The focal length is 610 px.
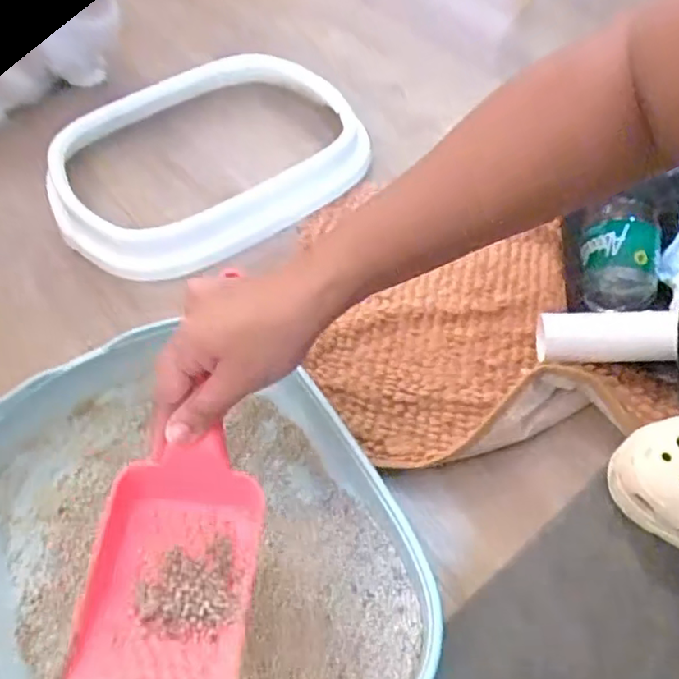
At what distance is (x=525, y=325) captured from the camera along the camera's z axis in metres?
0.616

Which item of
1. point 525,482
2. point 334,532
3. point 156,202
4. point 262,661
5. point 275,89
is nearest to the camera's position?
point 262,661

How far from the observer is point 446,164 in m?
0.312

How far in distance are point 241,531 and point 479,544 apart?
233 millimetres

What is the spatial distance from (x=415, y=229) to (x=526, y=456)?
0.312 meters

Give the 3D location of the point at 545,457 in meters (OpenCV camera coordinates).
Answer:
(0.186, 0.107, 0.551)

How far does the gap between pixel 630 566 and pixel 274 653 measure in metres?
0.278

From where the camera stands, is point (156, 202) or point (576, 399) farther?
point (156, 202)

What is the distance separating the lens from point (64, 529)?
52.2 centimetres

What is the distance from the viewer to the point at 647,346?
1.774 ft

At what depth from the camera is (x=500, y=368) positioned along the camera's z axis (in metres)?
0.589

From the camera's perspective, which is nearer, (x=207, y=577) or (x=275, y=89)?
(x=207, y=577)

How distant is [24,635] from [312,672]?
0.780ft

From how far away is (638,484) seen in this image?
47.1cm

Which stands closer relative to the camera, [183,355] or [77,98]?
[183,355]

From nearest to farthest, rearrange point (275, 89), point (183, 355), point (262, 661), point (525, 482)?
point (183, 355) → point (262, 661) → point (525, 482) → point (275, 89)

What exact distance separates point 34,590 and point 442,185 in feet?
1.469

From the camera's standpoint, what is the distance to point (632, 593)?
18.24 inches

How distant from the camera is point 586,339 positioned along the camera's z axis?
1.791 ft

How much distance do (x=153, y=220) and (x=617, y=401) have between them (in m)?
0.553

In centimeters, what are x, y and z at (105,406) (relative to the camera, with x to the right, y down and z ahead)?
(-22.0, 6.3, 57.6)

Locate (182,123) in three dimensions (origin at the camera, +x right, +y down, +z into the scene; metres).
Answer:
(-0.225, -0.310, 0.878)

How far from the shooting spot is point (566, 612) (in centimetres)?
45.5
